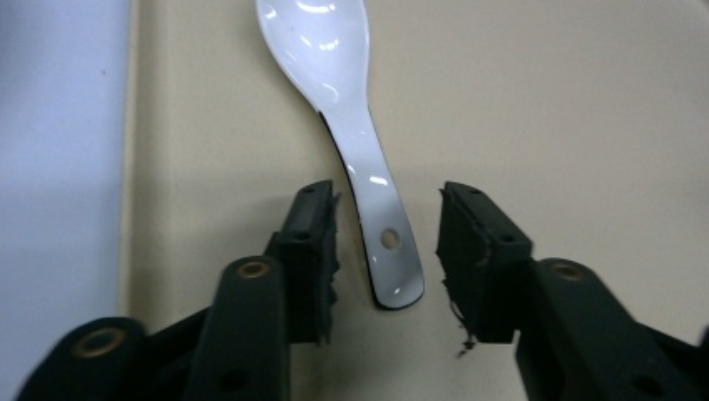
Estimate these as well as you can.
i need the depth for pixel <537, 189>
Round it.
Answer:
15 centimetres.
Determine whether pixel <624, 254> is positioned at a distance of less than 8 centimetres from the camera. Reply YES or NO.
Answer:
NO.
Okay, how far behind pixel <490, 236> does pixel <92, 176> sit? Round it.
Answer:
4 centimetres.
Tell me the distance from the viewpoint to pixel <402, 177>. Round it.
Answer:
14 centimetres.
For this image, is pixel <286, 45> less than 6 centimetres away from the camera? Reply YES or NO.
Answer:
NO.
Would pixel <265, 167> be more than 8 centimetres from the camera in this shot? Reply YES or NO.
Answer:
YES.
